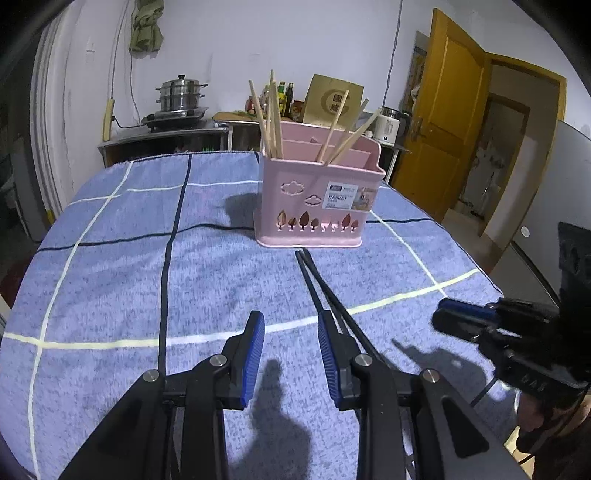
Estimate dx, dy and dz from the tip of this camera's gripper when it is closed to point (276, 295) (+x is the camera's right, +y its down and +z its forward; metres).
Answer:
(-0.017, 0.002, 0.092)

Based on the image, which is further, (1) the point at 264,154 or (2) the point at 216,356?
(1) the point at 264,154

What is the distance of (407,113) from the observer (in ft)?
4.64

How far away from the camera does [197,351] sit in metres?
0.16

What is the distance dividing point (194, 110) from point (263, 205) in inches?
42.63

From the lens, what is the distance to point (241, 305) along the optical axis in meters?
0.21

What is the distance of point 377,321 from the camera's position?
215 mm

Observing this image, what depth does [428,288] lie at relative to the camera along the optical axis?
10.39 inches

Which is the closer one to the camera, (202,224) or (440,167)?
(202,224)

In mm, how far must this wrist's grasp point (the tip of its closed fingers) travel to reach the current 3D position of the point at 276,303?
86

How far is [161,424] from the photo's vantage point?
49 millimetres

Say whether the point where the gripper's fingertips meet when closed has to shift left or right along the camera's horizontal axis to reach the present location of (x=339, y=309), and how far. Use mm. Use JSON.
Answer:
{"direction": "right", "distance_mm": 46}

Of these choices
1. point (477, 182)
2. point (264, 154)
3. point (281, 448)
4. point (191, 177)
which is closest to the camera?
point (281, 448)

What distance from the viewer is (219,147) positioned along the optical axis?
1.05 m

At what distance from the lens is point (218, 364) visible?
0.248 ft

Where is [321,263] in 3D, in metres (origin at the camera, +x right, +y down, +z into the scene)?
(0.034, 0.005, 0.268)

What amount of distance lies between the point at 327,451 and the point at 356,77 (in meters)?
1.88

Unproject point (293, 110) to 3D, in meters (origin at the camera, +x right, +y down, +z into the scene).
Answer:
(0.000, -0.996, 1.294)

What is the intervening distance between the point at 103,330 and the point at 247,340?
0.549ft

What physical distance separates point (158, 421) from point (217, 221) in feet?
0.91

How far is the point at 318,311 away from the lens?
0.697 feet

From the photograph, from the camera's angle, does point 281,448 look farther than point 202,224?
No

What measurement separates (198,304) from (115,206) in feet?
0.90

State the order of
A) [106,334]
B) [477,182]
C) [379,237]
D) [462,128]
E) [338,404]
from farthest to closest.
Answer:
[477,182]
[462,128]
[379,237]
[106,334]
[338,404]

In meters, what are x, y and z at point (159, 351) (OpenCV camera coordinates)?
(-0.110, 0.076, 0.152)

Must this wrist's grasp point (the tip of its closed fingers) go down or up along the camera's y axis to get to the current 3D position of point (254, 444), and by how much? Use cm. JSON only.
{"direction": "down", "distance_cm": 9.3}

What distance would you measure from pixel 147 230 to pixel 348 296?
0.27 m
